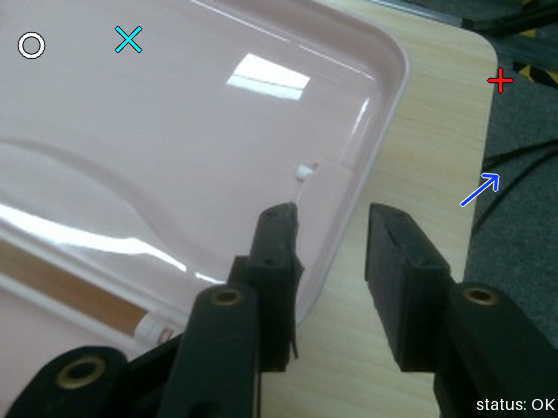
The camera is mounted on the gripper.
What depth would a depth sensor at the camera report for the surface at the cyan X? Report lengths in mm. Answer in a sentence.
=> The estimated depth of the surface at the cyan X from the camera is 190 mm.
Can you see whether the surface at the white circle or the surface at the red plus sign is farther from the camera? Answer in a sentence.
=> Given the surface at the white circle and the surface at the red plus sign, the farther one from the lens is the surface at the red plus sign.
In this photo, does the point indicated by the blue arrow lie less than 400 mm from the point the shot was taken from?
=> No
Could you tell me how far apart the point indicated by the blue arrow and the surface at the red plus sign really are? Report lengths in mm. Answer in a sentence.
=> The point indicated by the blue arrow and the surface at the red plus sign are 276 mm apart.
